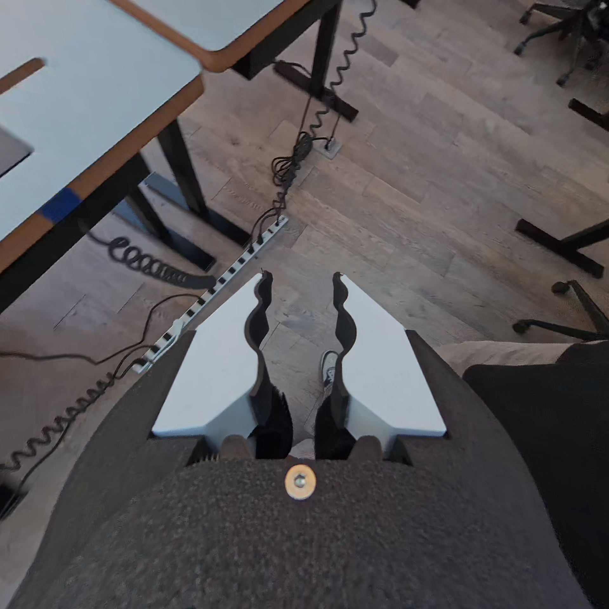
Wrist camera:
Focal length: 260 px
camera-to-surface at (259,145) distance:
137 centimeters
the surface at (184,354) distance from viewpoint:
8 centimeters
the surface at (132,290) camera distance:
109 centimeters
